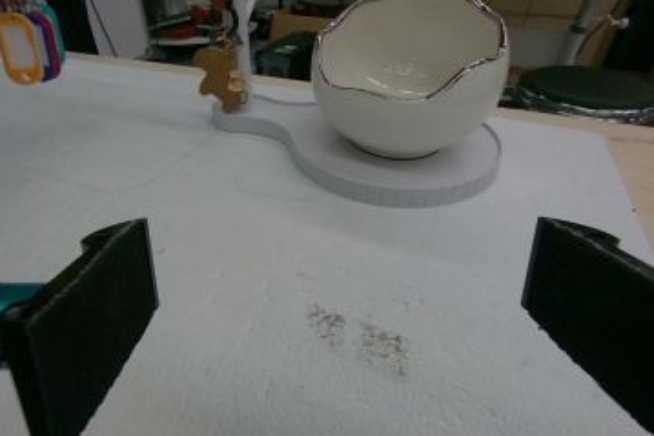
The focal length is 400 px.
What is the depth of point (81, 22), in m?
1.26
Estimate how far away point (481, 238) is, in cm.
24.3
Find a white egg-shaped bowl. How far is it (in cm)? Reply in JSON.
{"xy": [410, 68], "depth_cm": 32.4}
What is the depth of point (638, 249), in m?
0.23
